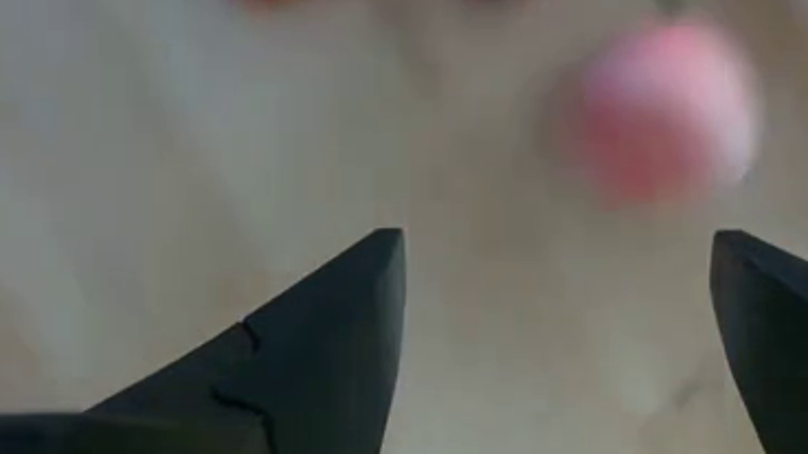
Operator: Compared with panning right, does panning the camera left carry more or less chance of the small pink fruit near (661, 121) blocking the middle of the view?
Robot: less
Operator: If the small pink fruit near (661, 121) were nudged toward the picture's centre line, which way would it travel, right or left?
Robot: left
